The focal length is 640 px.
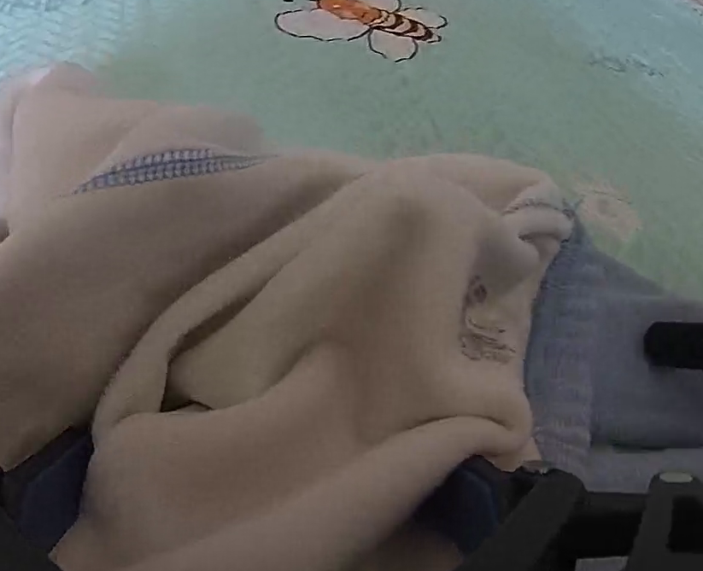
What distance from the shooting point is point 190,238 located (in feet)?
0.418

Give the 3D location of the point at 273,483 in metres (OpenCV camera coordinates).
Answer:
(-0.014, 0.037, 0.113)

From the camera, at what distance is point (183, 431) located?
0.111 meters

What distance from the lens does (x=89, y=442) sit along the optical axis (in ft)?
0.367

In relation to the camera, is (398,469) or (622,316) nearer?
(398,469)

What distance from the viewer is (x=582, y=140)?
41.2 centimetres

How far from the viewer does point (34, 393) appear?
0.111 m

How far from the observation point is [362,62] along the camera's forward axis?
1.378ft

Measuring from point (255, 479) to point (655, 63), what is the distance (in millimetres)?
687

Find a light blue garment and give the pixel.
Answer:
(598, 377)

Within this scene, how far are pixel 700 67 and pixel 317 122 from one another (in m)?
0.604

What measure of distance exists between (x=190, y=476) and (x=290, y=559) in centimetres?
2.3

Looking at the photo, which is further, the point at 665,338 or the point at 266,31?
the point at 266,31

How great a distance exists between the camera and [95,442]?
0.365 feet

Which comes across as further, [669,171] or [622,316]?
[669,171]

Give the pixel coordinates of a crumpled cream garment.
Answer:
(266,285)

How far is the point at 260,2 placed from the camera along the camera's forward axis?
0.470 meters

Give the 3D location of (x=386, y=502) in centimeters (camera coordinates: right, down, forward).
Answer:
(0.7, 3.8, 10.8)

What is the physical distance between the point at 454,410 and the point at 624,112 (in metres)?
0.445
